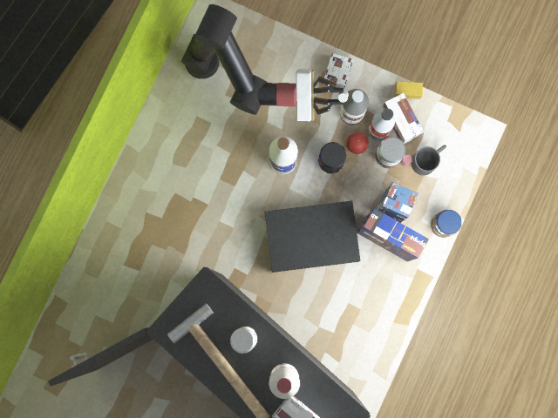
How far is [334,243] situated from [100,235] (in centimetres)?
66.6

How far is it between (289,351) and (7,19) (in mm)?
1515

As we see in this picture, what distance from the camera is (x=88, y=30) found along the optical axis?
3419mm

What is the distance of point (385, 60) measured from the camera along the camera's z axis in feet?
11.187

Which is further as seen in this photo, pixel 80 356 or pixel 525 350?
pixel 525 350

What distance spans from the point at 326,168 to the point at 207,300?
64.2 cm

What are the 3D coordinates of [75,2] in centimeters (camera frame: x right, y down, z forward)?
(-72.2, -73.5, 324.9)

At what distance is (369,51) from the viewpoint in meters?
3.414

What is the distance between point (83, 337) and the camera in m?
2.580

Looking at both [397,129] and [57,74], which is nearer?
[397,129]

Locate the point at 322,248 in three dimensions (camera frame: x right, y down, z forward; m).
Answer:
(0.120, 0.110, 2.539)

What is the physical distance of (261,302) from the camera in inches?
101.86

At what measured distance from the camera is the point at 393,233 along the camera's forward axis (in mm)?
2389

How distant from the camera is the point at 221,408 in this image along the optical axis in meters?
2.557

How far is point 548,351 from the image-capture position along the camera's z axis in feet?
10.811

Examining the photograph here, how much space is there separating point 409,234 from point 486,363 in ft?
3.627

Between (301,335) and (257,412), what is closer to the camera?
(257,412)
